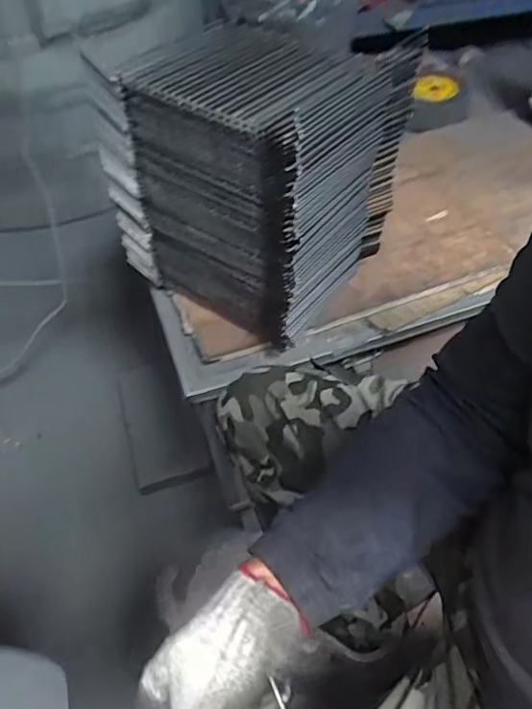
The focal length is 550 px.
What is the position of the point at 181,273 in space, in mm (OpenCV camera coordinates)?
(-111, -108, 731)

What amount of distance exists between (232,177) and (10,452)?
0.936 m

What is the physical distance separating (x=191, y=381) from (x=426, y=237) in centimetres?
45.6

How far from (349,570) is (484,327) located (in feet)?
0.705

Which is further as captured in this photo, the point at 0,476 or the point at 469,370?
the point at 0,476

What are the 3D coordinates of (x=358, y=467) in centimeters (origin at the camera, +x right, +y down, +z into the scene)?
(7.3, 8.9, 43.5)

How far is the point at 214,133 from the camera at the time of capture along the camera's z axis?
0.552m

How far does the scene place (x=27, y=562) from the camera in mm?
980

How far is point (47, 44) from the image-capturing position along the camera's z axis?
1.518m

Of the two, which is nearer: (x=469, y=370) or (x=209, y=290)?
(x=469, y=370)

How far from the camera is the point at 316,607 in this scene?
15.69 inches

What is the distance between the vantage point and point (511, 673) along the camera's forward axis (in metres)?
0.367

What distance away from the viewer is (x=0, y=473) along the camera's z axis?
1216 millimetres

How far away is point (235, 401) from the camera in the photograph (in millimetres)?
643

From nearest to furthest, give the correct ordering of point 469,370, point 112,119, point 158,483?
point 469,370 < point 112,119 < point 158,483

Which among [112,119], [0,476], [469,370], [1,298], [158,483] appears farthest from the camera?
[1,298]

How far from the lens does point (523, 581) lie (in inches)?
13.74

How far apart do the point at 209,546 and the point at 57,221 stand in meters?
1.107

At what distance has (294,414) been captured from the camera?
61.5 cm

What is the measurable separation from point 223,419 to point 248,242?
0.676 ft

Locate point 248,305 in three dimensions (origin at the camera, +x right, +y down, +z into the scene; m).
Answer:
(-0.023, -0.062, 0.699)

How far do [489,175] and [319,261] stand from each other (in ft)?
1.643

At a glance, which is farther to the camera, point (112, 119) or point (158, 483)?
point (158, 483)
